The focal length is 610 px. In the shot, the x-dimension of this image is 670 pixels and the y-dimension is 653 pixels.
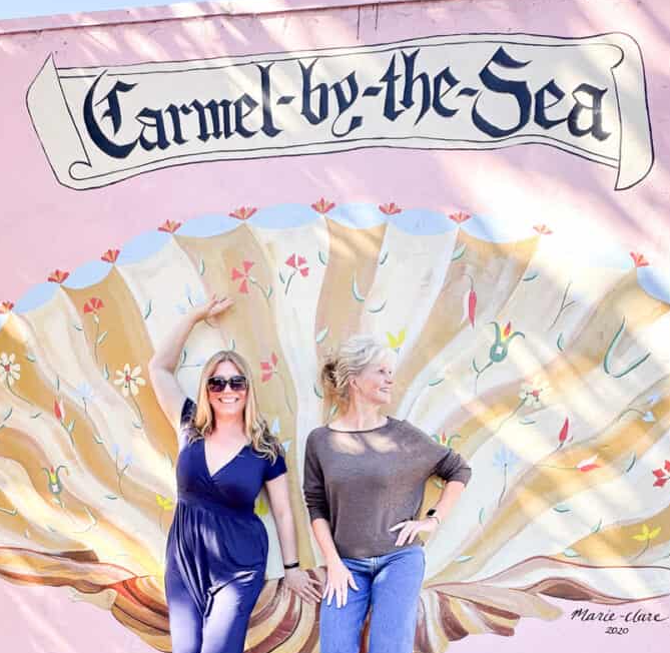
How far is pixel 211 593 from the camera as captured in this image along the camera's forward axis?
8.75 feet

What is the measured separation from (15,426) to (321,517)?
1.64 metres

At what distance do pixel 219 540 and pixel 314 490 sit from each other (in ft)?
1.58

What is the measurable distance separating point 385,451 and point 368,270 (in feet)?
2.83

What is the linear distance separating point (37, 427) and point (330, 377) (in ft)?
5.02

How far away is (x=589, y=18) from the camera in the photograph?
2.96 metres

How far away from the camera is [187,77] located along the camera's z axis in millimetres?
2977

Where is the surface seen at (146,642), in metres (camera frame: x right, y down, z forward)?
(-0.95, 1.60, 2.97)

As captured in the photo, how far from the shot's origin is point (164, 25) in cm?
296

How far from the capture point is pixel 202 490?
2695 mm

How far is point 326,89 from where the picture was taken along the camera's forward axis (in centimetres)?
296

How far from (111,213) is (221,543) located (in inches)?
65.7

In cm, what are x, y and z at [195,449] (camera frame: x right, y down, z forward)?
(-63, 55, 270)

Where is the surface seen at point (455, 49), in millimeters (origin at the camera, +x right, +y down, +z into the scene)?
(548, -1278, 2959)

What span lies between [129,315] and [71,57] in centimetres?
130

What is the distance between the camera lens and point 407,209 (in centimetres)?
298

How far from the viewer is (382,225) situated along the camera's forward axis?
9.77 feet

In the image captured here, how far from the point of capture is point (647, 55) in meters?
2.97
